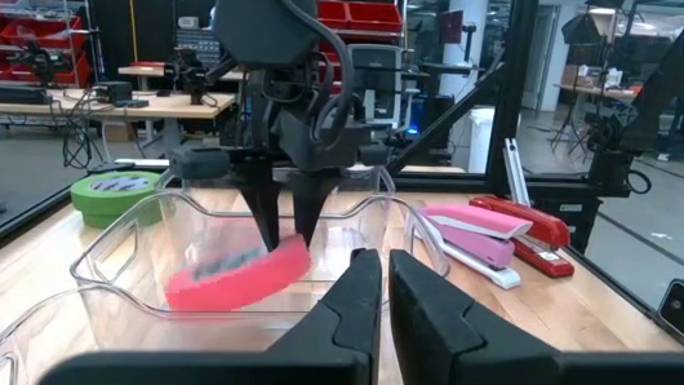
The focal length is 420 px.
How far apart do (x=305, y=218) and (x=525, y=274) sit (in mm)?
298

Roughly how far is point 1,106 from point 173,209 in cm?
207.6

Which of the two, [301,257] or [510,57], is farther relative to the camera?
[510,57]

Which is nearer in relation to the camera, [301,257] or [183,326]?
[183,326]

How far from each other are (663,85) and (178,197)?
29.92 inches

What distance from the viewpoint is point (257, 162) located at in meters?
0.327

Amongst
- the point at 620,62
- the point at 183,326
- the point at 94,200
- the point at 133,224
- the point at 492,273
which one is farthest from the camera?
the point at 620,62

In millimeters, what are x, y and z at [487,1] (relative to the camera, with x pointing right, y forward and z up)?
(1320, 3784, 1730)

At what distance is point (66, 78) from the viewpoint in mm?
2779

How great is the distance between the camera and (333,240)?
502mm

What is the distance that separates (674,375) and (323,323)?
4.6cm

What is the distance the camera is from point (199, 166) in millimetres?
294

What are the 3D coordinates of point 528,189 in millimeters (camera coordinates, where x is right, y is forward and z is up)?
(352, 782, 6)

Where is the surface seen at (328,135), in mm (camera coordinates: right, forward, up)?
(-9, 284, 39)

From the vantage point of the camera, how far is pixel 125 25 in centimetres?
367.1

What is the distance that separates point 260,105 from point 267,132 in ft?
0.071

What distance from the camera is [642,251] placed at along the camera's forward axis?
8.195ft

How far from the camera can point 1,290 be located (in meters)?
0.426

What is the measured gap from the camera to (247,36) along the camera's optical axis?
249 millimetres

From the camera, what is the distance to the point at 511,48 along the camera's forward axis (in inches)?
28.08

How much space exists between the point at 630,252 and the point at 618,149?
2.120 m

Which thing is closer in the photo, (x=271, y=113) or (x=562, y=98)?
(x=271, y=113)

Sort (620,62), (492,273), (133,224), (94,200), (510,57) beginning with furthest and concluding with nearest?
(620,62) → (510,57) → (94,200) → (492,273) → (133,224)
